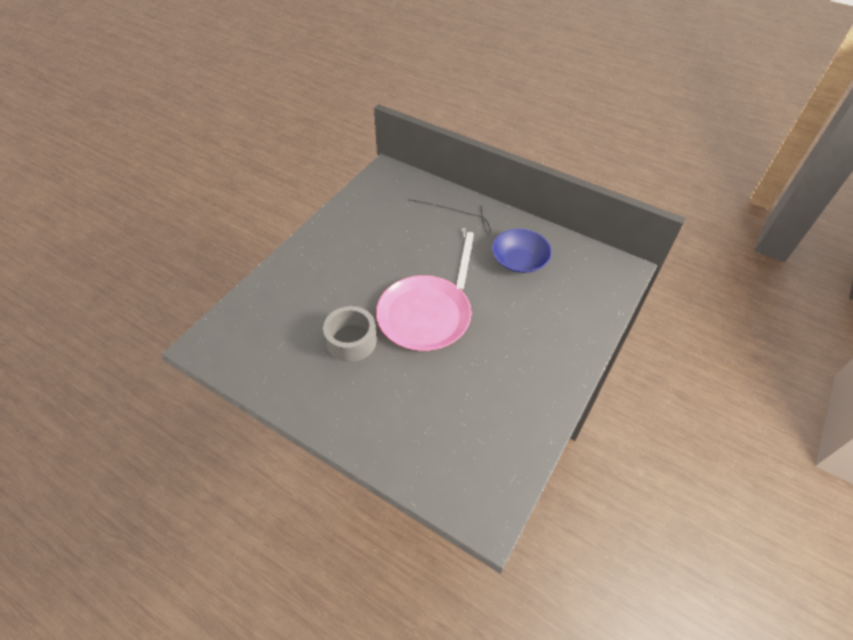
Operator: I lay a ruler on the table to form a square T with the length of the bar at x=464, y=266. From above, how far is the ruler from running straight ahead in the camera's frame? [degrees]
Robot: Roughly 80 deg.
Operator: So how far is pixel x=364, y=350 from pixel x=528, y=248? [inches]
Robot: Roughly 17 in.
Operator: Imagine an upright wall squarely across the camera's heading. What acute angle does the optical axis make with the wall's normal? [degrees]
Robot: Roughly 53 deg.
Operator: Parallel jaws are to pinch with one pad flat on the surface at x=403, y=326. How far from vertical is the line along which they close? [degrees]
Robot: Roughly 0 deg.
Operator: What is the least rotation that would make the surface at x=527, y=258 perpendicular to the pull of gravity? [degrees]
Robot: Roughly 1 deg.
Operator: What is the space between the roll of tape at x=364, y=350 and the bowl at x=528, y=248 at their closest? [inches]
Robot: Roughly 12 in.
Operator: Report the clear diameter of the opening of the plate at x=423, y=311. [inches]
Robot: Roughly 7 in.
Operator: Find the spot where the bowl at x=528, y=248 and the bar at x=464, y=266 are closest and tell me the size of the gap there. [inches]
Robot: Roughly 2 in.
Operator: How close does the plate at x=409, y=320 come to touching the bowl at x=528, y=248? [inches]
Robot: Roughly 4 in.
